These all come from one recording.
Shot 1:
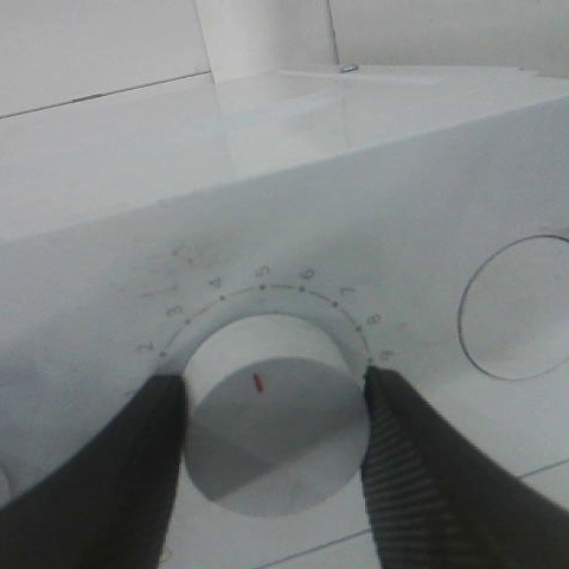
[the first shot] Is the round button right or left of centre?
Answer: right
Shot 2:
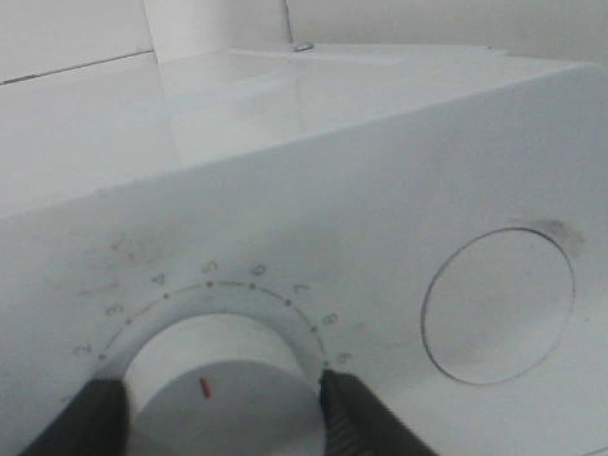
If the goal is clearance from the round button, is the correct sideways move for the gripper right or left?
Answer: left
